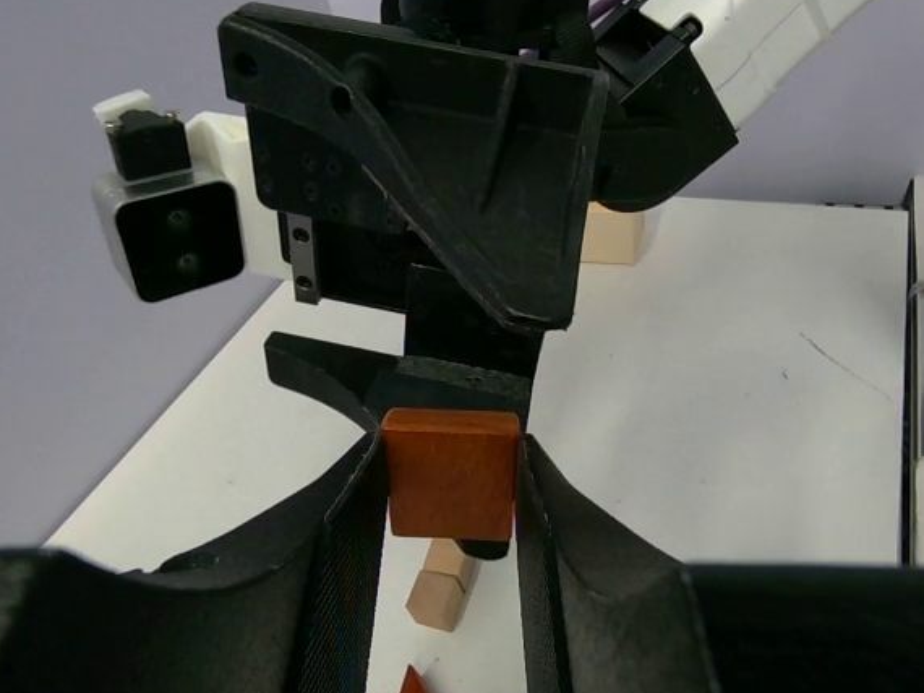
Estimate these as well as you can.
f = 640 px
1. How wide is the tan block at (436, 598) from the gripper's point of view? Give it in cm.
approx. 3.8 cm
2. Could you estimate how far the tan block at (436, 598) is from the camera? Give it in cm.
approx. 46.0 cm
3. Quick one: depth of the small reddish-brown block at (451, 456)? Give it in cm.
approx. 14.2 cm
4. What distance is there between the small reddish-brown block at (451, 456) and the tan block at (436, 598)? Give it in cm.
approx. 35.0 cm
